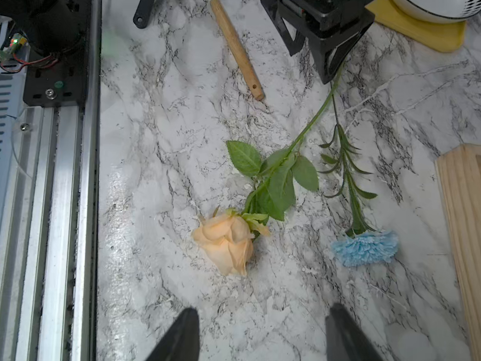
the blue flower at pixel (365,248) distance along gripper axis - 159 mm
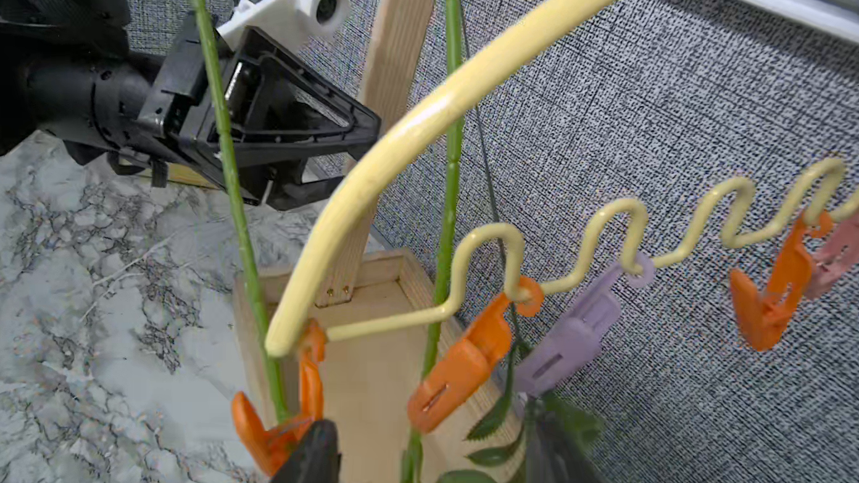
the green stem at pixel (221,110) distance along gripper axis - 125 mm
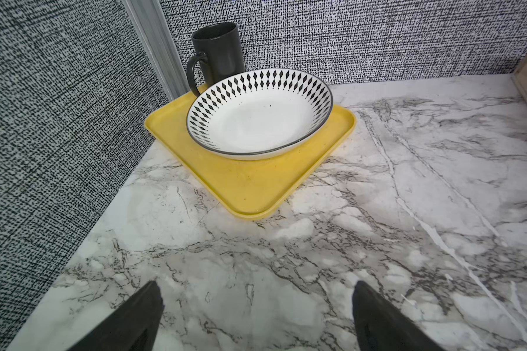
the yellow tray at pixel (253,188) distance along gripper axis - 136 mm
